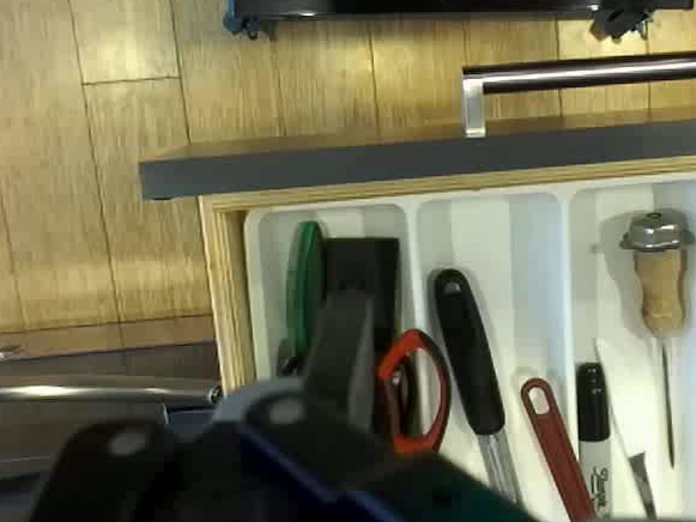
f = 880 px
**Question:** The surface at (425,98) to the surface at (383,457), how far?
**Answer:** It's about 4.1 feet.

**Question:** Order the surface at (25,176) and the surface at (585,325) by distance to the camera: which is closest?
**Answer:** Closer: the surface at (585,325)

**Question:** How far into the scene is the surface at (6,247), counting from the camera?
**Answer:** That's 4.5 feet.

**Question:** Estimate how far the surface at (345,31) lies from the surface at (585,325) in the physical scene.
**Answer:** I'd say 2.8 feet.

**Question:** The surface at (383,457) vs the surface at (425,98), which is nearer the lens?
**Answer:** The surface at (383,457), it seems.

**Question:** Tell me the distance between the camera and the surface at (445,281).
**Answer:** Its depth is about 1.9 feet.

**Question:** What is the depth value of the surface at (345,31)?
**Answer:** Estimated at 4.3 feet.

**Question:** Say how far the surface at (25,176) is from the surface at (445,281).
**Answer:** Just about 3.2 feet.

